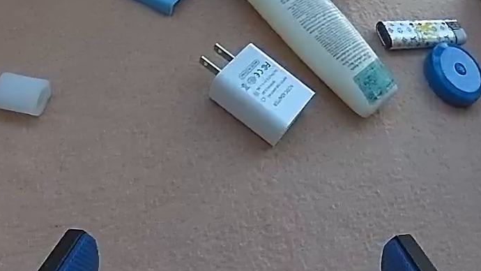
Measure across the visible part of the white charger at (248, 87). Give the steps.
True size ≈ 3.7 cm
Edge pixels: (229, 112), (271, 58)
Size in pixels = sqrt((271 - 229)^2 + (112 - 58)^2) = 68 px
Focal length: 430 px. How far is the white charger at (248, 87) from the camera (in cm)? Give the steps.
Distance = focal length * true size / size in pixels = 430 * 3.7 / 68 = 23.4 cm
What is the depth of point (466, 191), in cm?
24.6
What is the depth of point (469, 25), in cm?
32.4
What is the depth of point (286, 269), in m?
0.204
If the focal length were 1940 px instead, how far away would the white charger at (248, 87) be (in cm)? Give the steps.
Distance = focal length * true size / size in pixels = 1940 * 3.7 / 68 = 105.6 cm
